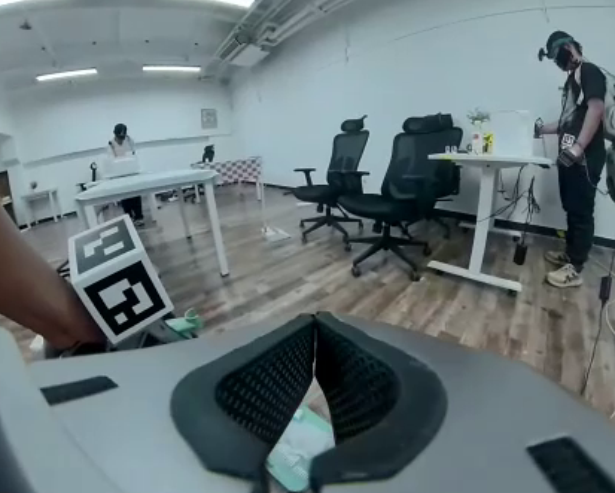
- camera proximity the surface at (478, 242) vs the surface at (453, 122): The surface at (478, 242)
- line length the surface at (301, 82) to the surface at (216, 291): 3.5 m
- lens-to-surface at (271, 15) distance: 2.3 m
- nearest pick (the surface at (434, 191), the surface at (301, 82)): The surface at (434, 191)
- line length the surface at (477, 26) to the surface at (453, 122): 1.0 m
